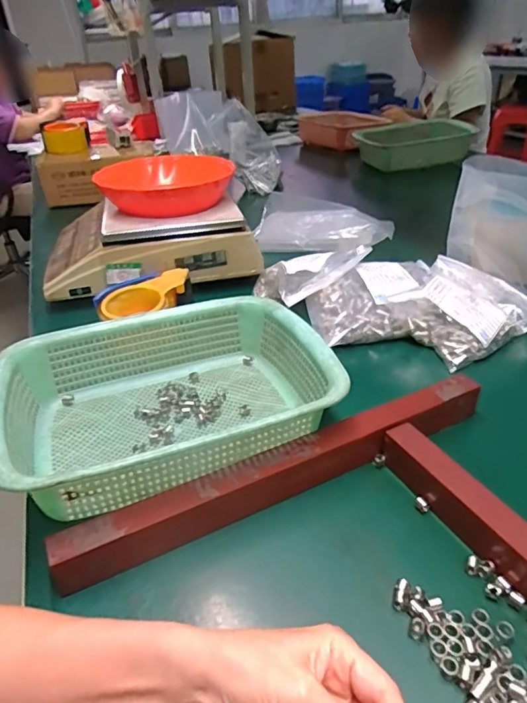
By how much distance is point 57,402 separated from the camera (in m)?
0.502

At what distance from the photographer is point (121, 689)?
0.812ft

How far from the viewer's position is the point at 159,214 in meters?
0.718

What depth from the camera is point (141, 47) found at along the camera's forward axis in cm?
207.1

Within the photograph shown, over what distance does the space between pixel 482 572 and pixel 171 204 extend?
1.958 ft

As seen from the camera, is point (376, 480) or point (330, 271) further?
point (330, 271)

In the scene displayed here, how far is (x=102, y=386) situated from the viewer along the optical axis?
0.525 metres

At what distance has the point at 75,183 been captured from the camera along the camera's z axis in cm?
115.8

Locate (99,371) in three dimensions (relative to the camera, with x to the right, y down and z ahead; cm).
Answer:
(-17.8, 2.1, 52.3)

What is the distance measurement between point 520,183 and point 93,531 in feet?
1.780

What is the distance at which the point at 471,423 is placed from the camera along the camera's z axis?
2.038ft

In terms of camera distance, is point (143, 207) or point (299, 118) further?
point (299, 118)

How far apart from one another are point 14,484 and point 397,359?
46.0 centimetres

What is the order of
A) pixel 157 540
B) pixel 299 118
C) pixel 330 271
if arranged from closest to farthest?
1. pixel 157 540
2. pixel 330 271
3. pixel 299 118

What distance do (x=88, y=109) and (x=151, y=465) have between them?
2643 mm

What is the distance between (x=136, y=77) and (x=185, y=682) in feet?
6.647

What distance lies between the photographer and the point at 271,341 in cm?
54.9

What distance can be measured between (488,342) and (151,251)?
465 mm

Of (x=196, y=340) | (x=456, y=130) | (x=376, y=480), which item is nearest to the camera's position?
(x=376, y=480)

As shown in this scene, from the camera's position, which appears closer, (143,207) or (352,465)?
(352,465)

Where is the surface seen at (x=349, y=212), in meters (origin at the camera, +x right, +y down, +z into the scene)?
(0.159, -0.258, 0.894)

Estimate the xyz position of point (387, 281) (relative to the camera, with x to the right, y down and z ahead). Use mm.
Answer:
(170, -96, 656)

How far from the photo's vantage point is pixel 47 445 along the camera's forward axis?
45.8cm
